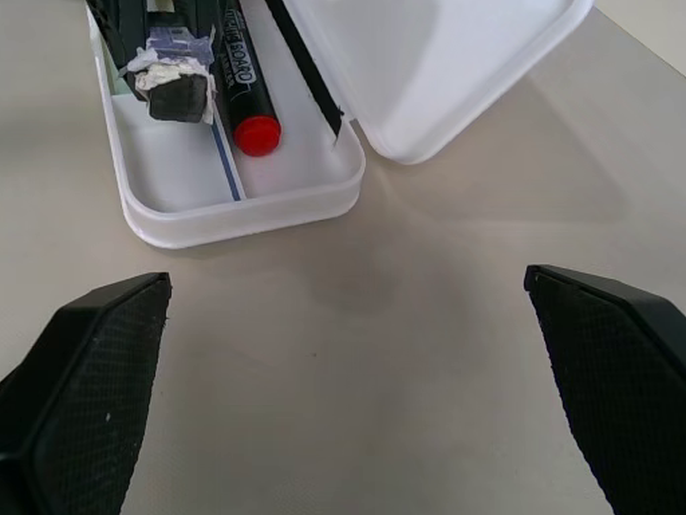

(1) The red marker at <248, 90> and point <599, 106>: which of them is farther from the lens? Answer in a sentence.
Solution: Comparing how far the red marker at <248, 90> and point <599, 106> are from the camera, the farther is point <599, 106>.
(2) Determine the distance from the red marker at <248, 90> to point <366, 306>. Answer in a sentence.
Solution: The red marker at <248, 90> and point <366, 306> sit about 9.5 cm from each other.
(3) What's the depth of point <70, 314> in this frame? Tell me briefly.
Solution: From the lens, point <70, 314> is about 7.1 cm away.
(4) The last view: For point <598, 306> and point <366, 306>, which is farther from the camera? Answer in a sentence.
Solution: Depth comparison of point <598, 306> and point <366, 306>: the farther is point <366, 306>.
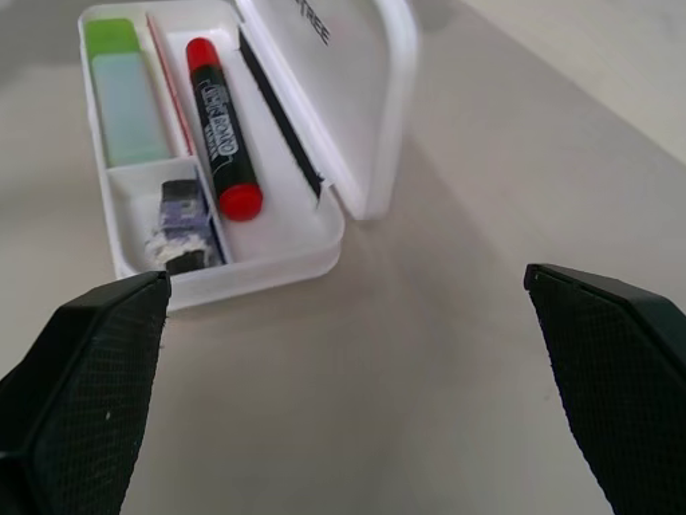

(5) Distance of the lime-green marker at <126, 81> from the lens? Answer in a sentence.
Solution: By my estimate, the lime-green marker at <126, 81> is 24.9 cm from the camera.
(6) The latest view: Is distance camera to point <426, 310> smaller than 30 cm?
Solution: yep
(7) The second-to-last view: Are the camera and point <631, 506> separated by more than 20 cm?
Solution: nope
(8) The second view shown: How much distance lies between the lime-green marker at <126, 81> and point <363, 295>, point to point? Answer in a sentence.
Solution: As the crow flies, the lime-green marker at <126, 81> to point <363, 295> is 15.7 cm.
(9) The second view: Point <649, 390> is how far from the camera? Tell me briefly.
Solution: The range from the camera to point <649, 390> is 7.0 cm.
